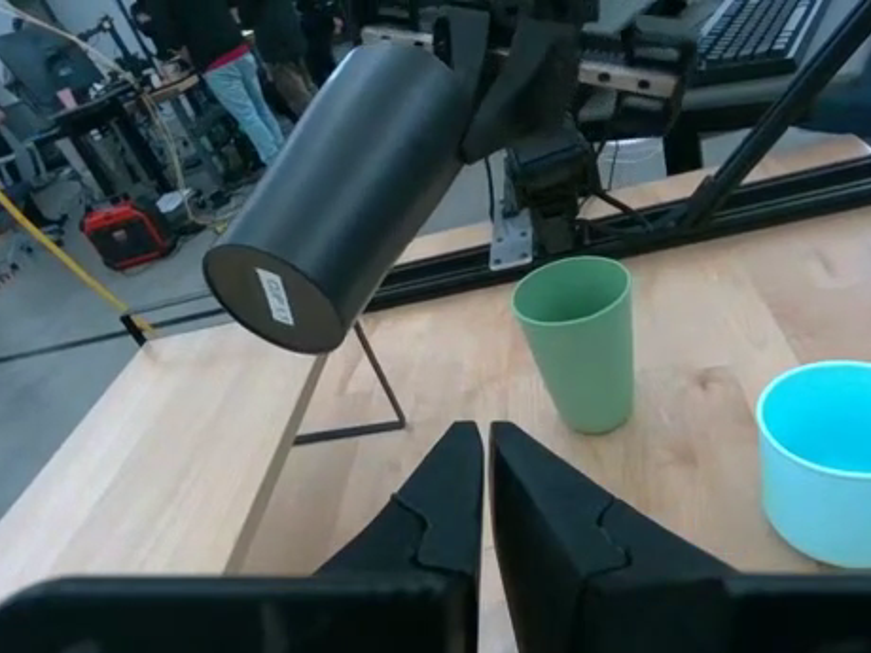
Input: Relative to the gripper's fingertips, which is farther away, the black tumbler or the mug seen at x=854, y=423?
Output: The mug
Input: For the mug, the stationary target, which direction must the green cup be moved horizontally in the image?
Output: Right
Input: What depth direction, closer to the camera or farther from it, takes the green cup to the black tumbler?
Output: Closer
